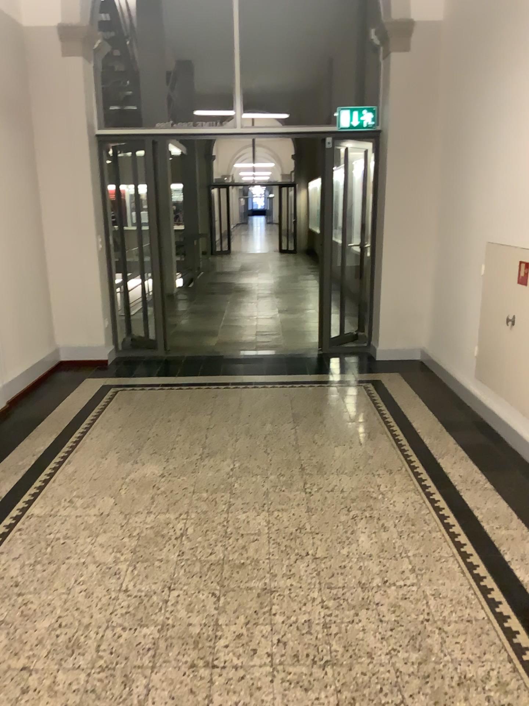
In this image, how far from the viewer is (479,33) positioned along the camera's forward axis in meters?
4.09

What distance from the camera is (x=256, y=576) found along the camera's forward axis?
2398mm

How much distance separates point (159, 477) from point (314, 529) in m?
0.99

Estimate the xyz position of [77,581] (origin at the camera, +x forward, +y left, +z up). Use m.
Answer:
(2.37, 0.76, -0.96)

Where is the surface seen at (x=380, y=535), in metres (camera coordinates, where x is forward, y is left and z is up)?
(2.69, -0.54, -0.87)

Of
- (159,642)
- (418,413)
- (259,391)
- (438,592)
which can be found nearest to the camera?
(159,642)

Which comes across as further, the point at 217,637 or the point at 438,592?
the point at 438,592

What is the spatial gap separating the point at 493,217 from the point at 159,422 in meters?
2.70

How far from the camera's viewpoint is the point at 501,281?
3914 mm

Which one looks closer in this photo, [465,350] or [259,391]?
[465,350]

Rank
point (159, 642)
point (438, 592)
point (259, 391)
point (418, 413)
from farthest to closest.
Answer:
1. point (259, 391)
2. point (418, 413)
3. point (438, 592)
4. point (159, 642)

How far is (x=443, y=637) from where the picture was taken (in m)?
2.05

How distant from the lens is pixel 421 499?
301cm

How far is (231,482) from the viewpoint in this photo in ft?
10.6

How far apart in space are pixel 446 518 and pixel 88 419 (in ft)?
8.30

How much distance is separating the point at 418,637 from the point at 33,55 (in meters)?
5.09

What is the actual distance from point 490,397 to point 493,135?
177 centimetres

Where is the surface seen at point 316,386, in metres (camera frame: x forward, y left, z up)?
(4.81, -0.44, -0.34)

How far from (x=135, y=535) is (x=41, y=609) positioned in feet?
1.85

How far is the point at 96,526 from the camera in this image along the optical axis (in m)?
2.77

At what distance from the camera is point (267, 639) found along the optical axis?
205cm

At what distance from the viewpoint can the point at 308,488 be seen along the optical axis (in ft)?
10.3

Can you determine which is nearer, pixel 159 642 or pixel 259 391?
pixel 159 642
